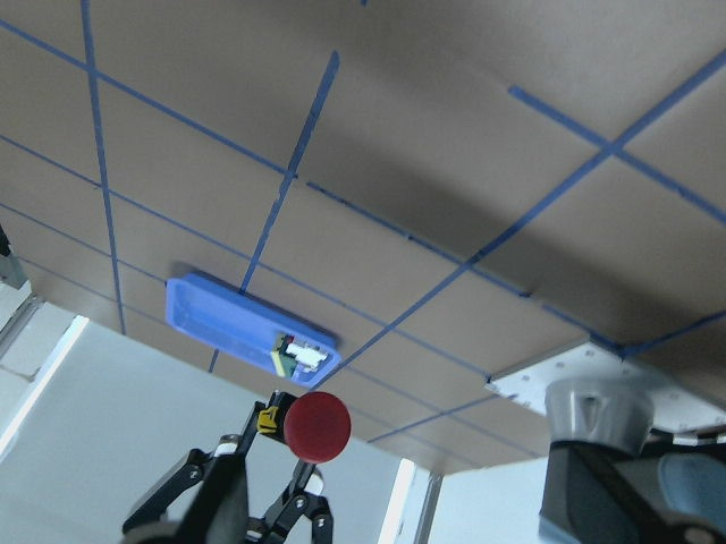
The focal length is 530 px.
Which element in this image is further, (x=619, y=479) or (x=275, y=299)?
(x=275, y=299)

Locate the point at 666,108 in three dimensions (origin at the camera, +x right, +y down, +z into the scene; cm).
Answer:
(23.0, -12.5, 40.2)

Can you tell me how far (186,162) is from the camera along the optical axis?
26.04 inches

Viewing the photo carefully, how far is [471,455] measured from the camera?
4.132 feet

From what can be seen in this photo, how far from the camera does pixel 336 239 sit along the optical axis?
0.69 meters

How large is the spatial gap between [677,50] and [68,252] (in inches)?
41.19

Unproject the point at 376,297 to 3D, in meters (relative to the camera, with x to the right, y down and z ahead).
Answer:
(0.016, 0.038, 0.786)

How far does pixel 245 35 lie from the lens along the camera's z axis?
18.65 inches

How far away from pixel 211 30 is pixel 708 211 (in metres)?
0.47

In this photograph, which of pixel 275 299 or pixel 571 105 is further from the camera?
pixel 275 299

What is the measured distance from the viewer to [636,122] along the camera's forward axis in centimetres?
41.9

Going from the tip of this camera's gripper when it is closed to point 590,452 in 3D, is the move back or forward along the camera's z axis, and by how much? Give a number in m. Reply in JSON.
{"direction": "back", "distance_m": 0.022}

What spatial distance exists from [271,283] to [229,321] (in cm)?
23.8

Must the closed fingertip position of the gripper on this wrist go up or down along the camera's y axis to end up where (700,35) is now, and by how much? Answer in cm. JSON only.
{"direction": "up", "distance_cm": 21.7}

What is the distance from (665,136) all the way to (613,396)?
0.45 meters

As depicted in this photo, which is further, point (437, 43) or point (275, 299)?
point (275, 299)

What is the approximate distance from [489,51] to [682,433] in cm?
70.3

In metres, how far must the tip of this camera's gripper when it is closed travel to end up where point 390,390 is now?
0.94

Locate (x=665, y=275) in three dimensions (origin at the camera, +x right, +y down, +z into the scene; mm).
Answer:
(313, 4, 550)

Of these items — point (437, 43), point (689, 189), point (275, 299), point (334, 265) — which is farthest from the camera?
point (275, 299)

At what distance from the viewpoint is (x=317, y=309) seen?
2.900 ft

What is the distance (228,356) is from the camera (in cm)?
125.0

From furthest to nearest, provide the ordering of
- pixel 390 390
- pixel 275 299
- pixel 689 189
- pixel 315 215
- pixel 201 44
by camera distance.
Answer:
1. pixel 390 390
2. pixel 275 299
3. pixel 315 215
4. pixel 201 44
5. pixel 689 189

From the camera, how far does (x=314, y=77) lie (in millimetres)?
487

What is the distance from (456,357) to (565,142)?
18.94 inches

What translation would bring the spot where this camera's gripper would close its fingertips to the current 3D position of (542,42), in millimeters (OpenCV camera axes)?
(120, -228, 231)

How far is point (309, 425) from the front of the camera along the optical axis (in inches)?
12.57
